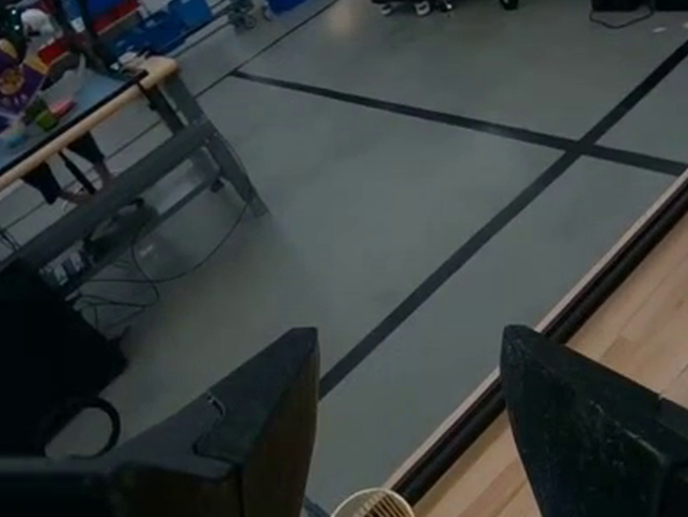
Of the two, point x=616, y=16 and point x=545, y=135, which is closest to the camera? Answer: Point x=545, y=135.
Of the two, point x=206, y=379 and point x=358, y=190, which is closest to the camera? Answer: Point x=206, y=379.
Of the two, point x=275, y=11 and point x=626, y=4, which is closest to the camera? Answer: Point x=626, y=4.
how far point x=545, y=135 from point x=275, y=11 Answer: Around 3.92 m.
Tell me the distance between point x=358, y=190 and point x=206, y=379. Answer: Around 1.13 m.
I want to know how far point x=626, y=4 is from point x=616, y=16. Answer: Around 0.11 m.
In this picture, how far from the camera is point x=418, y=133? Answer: Around 2.90 m.
